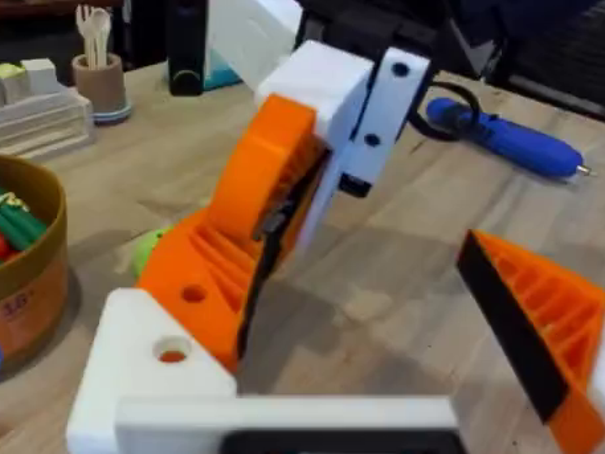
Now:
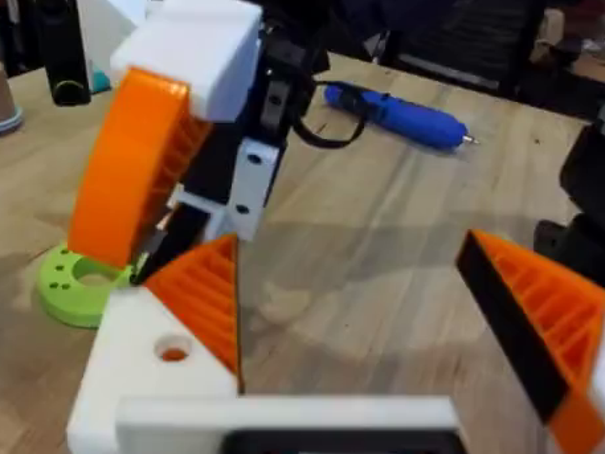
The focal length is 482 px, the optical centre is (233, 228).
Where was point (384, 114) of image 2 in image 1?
[489, 135]
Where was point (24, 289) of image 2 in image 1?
[122, 264]
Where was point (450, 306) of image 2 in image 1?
hidden
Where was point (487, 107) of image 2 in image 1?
out of view
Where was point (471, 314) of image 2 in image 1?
hidden
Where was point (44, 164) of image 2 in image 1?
[147, 154]
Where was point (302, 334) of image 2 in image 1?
[381, 346]
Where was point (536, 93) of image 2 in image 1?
out of view
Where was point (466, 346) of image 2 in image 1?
hidden
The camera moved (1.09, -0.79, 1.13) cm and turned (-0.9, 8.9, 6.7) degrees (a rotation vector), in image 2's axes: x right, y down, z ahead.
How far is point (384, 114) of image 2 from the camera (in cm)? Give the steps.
Same point in image 1: (489, 135)
Lens distortion: small
With the camera's turn undone = (489, 135) rotated by (0.9, -8.9, -6.7) degrees = (389, 110)
Disparity in x = 389 - 384 = 5 px, too small to triangulate
Estimated depth ≈ 66.2 cm
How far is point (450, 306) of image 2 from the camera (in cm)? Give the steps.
Same point in image 1: hidden, so can't triangulate
Estimated depth ≈ 41.0 cm
